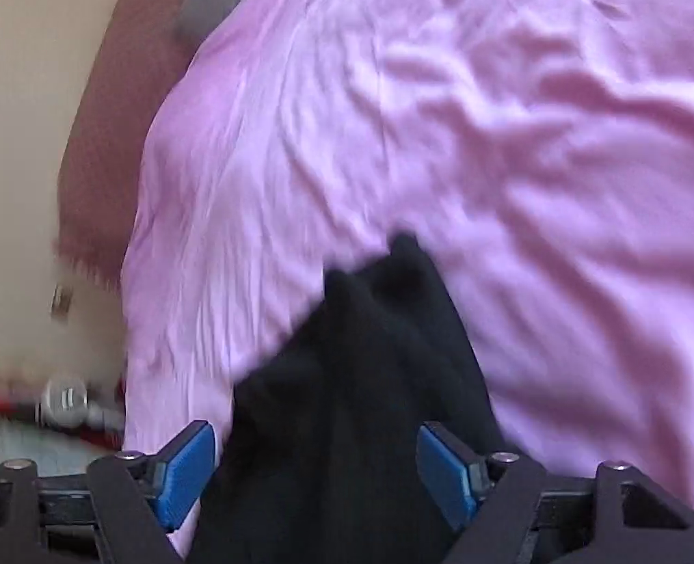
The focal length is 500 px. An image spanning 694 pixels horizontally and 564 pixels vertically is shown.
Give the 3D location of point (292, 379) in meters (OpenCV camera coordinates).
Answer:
(-0.040, 0.073, 0.375)

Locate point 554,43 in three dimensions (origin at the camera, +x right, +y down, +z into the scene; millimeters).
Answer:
(120, -137, 252)

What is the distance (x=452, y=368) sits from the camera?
0.812 feet

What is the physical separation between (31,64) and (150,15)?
595 mm

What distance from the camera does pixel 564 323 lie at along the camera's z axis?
208mm

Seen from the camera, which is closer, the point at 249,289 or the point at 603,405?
the point at 603,405

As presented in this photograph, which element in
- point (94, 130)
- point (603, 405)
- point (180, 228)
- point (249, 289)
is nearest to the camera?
point (603, 405)

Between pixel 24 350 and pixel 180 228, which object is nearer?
pixel 180 228

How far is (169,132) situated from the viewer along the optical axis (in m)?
1.356

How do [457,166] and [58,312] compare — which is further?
[58,312]

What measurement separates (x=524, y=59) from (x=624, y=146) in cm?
10.8

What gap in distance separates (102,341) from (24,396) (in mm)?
512

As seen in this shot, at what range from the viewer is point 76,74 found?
1.778 m

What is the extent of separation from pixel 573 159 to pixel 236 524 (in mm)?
420

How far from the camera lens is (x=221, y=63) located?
1.314m

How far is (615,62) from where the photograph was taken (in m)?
0.209

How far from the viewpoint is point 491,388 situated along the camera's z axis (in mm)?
239

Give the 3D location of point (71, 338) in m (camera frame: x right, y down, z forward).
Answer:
(-1.426, 0.275, 2.371)

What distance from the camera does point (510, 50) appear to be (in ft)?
0.953

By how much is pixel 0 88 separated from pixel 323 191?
78.78 inches

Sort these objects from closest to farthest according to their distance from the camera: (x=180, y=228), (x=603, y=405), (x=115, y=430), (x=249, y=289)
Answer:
1. (x=603, y=405)
2. (x=249, y=289)
3. (x=180, y=228)
4. (x=115, y=430)

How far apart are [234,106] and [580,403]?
46.14 inches

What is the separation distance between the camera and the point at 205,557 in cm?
48.7
